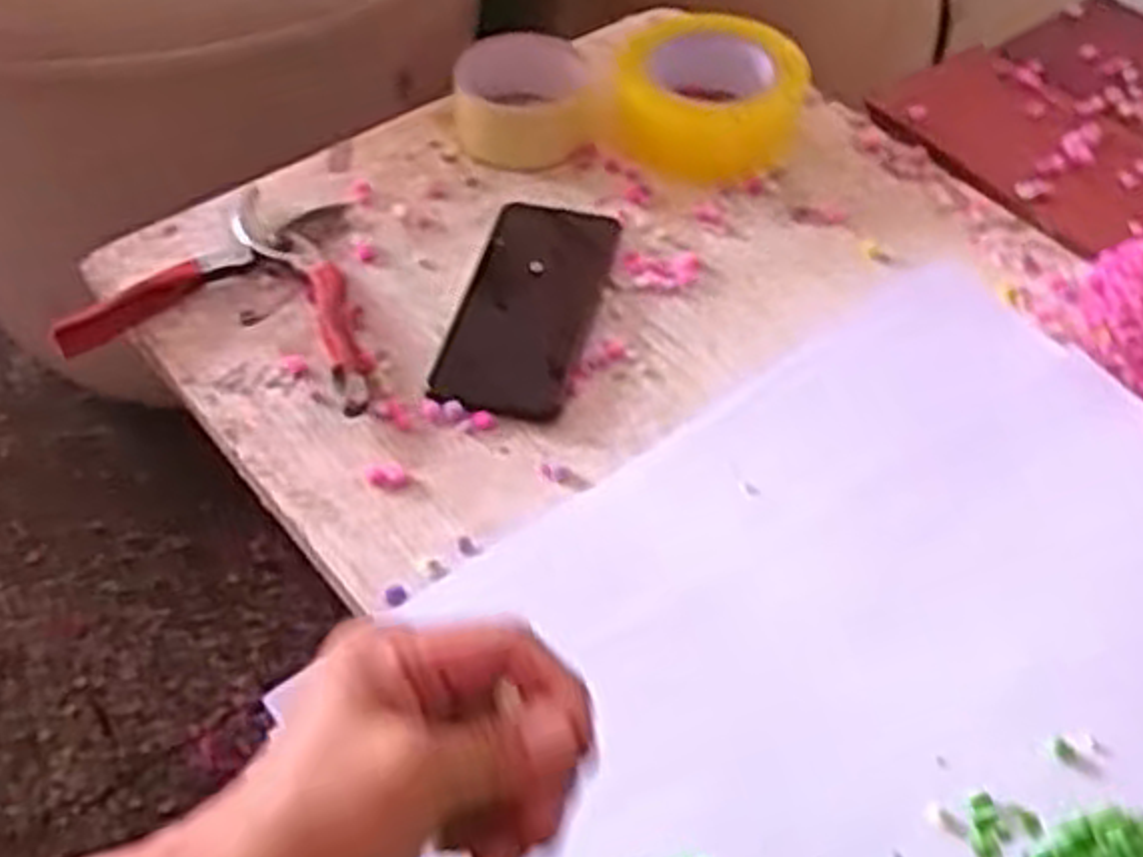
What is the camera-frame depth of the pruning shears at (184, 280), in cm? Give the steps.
Edges: (52, 339), (353, 203)
True span parallel to the image plane: about 18.7 cm
Span in the image = sqrt((353 - 52)^2 + (339 - 203)^2) = 330 px
Focal length: about 1380 px
Distance from the camera = focal length * true span / span in the image = 1380 * 18.7 / 330 = 78.2 cm
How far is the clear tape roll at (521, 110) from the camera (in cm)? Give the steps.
Edges: (521, 31), (521, 172)
True span parallel to the image plane: about 9.1 cm
Span in the image = 172 - 31 = 141 px
Distance from the camera = focal length * true span / span in the image = 1380 * 9.1 / 141 = 89.1 cm
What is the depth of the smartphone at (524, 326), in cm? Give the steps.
Edges: (564, 208), (491, 414)
True span parallel to the image plane: about 12.3 cm
Span in the image = sqrt((564 - 491)^2 + (414 - 208)^2) = 219 px
Distance from the camera = focal length * true span / span in the image = 1380 * 12.3 / 219 = 77.5 cm
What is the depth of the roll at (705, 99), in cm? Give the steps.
Edges: (599, 94), (809, 94)
True span parallel to the image plane: about 13.6 cm
Span in the image = 809 - 599 = 210 px
Distance from the camera = focal length * true span / span in the image = 1380 * 13.6 / 210 = 89.4 cm
